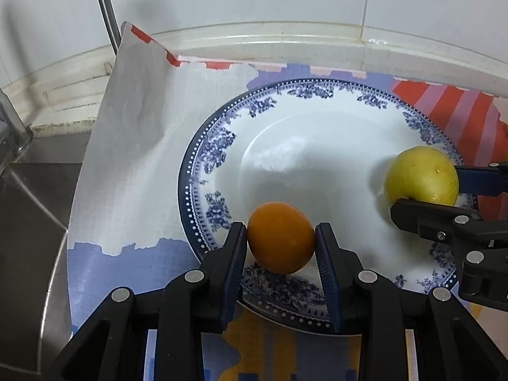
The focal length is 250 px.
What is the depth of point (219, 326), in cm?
6.4
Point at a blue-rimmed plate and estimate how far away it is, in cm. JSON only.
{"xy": [316, 145], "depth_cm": 19.3}
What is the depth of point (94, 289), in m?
0.129
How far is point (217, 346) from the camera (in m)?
0.104
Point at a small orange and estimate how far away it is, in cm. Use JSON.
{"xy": [279, 234], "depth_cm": 10.9}
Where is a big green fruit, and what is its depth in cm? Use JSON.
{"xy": [423, 174], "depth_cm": 12.2}
